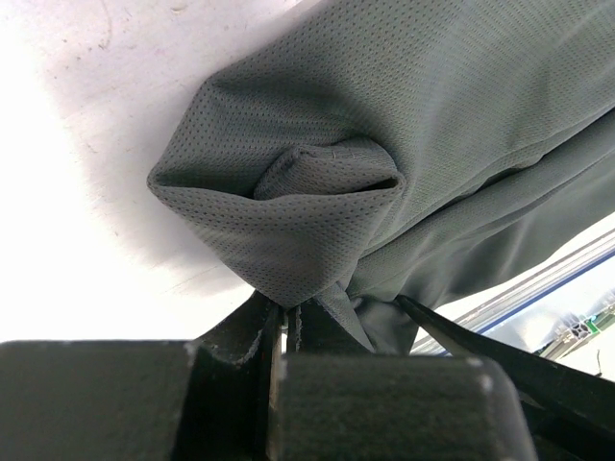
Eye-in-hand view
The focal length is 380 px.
**Question:** Tell me if the cloth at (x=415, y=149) is further right than the fingers.
(A) No
(B) Yes
**Answer:** (B)

**Question:** Tell me the distance from the camera to the cloth.
(A) 0.058 metres
(B) 0.123 metres
**Answer:** (B)

